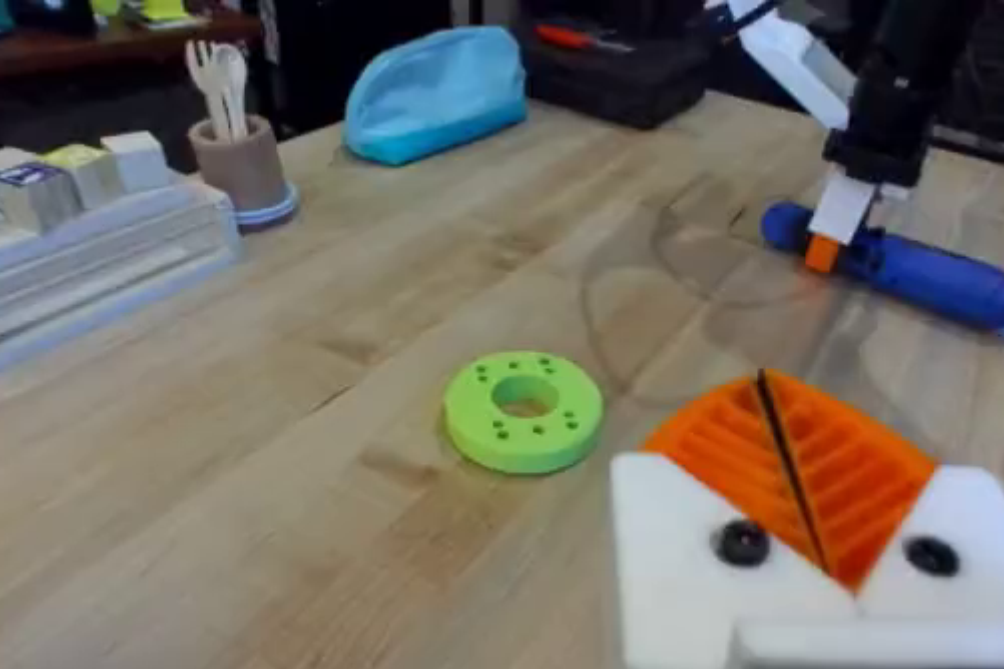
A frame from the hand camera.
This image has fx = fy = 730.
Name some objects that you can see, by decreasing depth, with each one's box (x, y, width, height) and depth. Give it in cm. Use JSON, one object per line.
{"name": "black tool bag", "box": [515, 24, 194, 106], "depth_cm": 78.2}
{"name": "light blue pouch", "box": [343, 26, 184, 140], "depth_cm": 69.6}
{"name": "wooden utensil", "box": [214, 44, 34, 98], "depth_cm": 55.5}
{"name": "wooden utensil", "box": [184, 40, 46, 100], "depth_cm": 55.0}
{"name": "brown cup", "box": [188, 114, 99, 96], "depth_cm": 54.6}
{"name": "small box", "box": [102, 132, 68, 60], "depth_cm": 48.5}
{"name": "small box", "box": [42, 144, 82, 66], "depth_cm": 46.2}
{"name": "green ring", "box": [443, 351, 160, 124], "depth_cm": 38.7}

